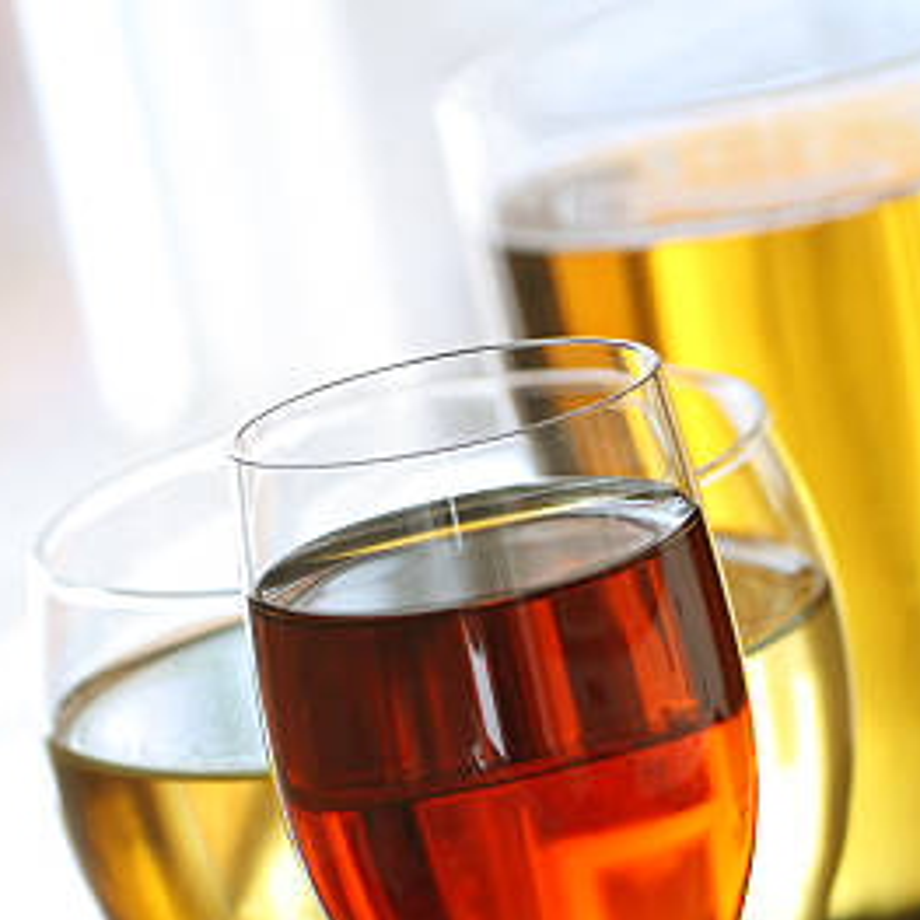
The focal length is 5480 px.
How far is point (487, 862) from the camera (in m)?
0.484
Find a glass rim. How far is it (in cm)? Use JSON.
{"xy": [218, 456], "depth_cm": 58.0}
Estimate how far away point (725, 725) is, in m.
0.489
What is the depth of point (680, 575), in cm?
48.6
